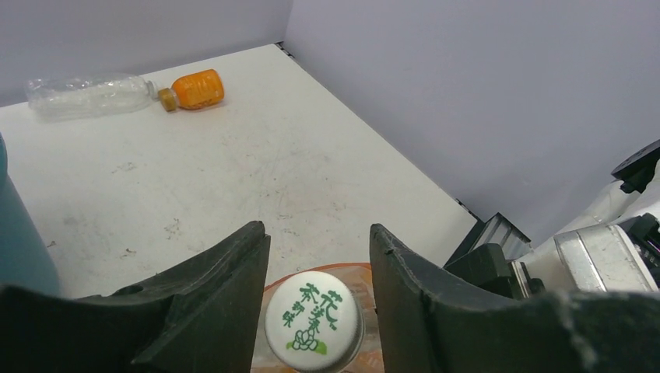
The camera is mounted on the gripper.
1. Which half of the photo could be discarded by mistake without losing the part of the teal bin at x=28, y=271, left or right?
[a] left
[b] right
b
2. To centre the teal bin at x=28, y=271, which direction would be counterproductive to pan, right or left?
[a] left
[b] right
b
